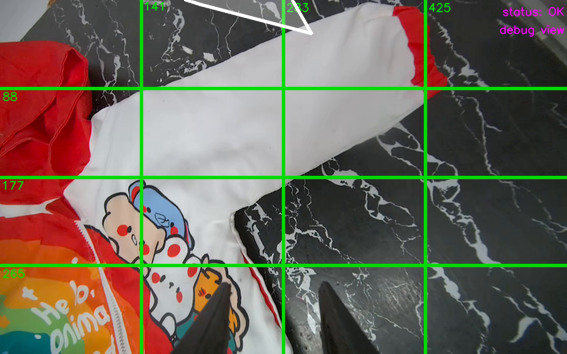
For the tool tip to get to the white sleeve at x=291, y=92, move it 1 cm to the right, 7 cm up and 15 cm forward.
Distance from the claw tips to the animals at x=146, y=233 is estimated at 19 cm.
